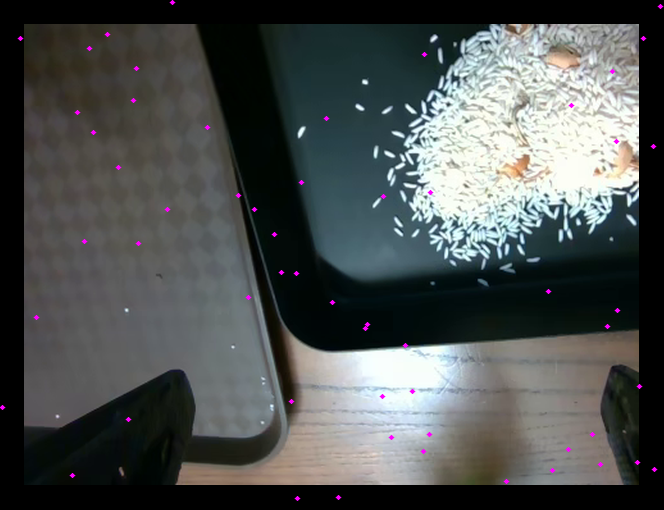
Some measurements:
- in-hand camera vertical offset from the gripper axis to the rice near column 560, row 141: Up: 1.5in
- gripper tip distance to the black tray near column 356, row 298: 6.0in
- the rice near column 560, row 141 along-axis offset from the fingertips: 5.0in
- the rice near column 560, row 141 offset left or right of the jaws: Right: 3.1in
